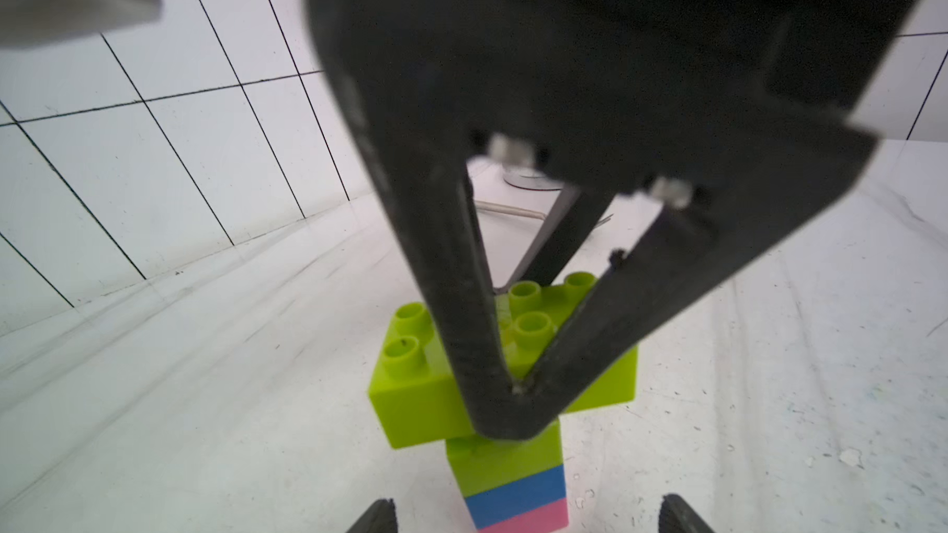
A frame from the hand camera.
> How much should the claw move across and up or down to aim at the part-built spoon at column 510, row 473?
0.3 centimetres left, 0.6 centimetres up
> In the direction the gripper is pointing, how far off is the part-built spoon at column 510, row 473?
0.6 centimetres
